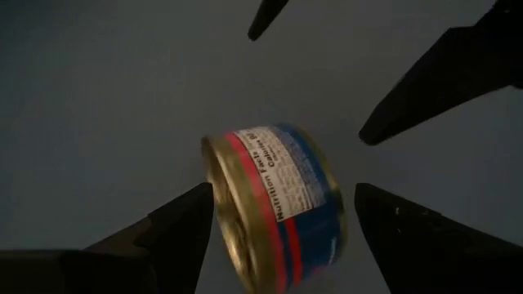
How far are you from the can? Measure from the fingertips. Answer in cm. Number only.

1.1

